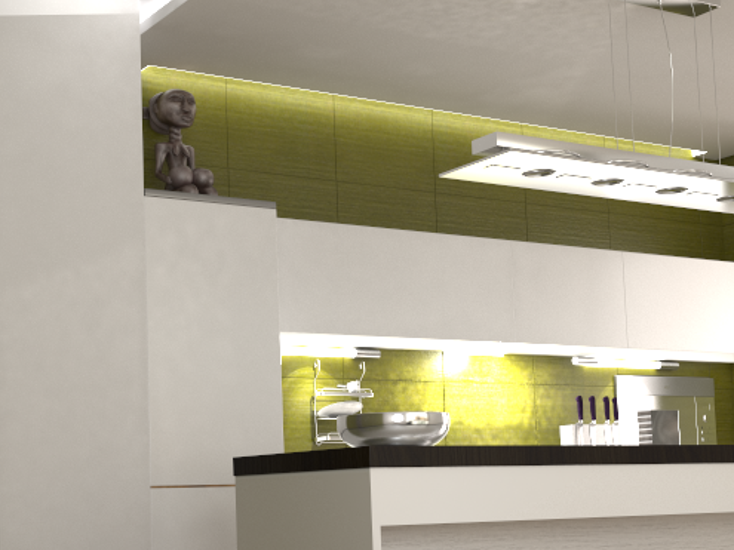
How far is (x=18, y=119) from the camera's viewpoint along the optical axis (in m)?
4.25

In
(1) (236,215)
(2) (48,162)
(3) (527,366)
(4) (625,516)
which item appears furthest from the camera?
(3) (527,366)

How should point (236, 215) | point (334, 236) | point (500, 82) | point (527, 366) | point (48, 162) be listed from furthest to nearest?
point (527, 366), point (500, 82), point (334, 236), point (236, 215), point (48, 162)

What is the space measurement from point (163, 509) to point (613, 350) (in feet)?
8.08

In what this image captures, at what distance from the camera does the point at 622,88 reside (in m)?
5.67

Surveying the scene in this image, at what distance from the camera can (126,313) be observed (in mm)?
4363

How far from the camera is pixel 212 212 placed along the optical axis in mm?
4627

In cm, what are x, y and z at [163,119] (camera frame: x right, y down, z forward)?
(-76, -58, 495)

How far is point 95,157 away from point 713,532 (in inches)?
91.4

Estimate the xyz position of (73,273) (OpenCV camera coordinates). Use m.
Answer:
(-0.96, -0.01, 4.27)

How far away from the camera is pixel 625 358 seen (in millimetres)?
6340

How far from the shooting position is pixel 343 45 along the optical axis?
4.94 meters

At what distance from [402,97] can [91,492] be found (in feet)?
7.47

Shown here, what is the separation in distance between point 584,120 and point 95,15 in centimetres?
251

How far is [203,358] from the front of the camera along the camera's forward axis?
14.8ft

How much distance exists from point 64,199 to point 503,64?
1.88 meters

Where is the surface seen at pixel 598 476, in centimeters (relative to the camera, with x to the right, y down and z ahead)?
(62, 55, 364)

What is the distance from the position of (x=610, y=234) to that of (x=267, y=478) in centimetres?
329

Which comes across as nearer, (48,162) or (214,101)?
(48,162)

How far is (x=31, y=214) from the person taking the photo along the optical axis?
13.8ft

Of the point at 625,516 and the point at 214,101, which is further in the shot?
the point at 214,101

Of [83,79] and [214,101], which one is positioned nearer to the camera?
[83,79]

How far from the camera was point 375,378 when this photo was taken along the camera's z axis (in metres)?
5.51
